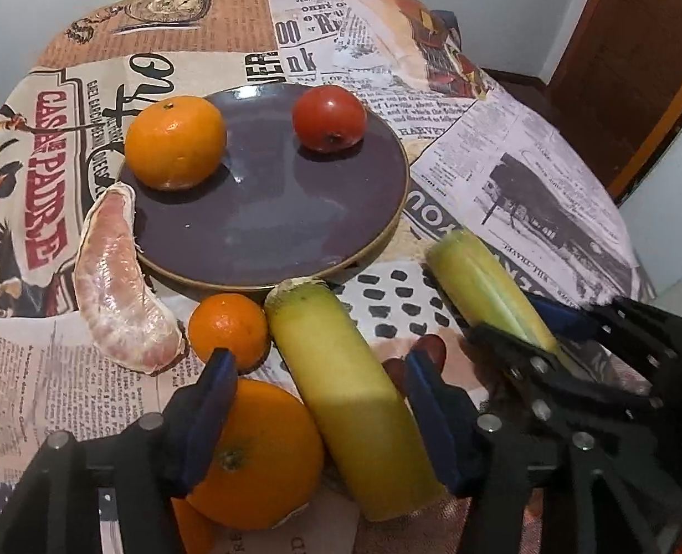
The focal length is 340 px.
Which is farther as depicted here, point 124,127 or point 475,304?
point 124,127

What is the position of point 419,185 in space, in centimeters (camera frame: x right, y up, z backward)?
(5.8, 6.7, -23.8)

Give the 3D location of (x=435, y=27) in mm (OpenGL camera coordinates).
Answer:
(165, 414, -442)

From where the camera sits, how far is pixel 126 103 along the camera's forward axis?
0.883 feet

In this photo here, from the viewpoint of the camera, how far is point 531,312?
0.527 feet

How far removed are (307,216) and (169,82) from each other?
0.843 ft

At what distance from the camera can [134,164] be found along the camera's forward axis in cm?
16.9

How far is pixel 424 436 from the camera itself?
9.3 centimetres

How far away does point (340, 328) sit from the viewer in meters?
0.145

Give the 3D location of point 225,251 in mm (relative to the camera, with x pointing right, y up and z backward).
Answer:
(-63, 14, -179)

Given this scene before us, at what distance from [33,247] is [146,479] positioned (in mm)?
209

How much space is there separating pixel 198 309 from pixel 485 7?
72.41 inches

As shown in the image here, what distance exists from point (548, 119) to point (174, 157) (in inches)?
79.69

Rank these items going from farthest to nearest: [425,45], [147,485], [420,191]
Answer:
[425,45] > [420,191] > [147,485]

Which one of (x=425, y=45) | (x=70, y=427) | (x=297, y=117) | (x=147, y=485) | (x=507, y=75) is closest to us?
(x=147, y=485)

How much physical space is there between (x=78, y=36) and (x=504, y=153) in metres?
0.540

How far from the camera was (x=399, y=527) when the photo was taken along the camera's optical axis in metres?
0.122

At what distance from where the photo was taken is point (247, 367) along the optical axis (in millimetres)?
149

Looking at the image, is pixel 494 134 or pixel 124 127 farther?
pixel 494 134

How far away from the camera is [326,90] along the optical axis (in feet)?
0.653

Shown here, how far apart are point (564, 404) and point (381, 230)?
12.6 centimetres

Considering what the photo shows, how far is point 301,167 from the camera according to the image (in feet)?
0.735

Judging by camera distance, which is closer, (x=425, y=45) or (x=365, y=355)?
(x=365, y=355)
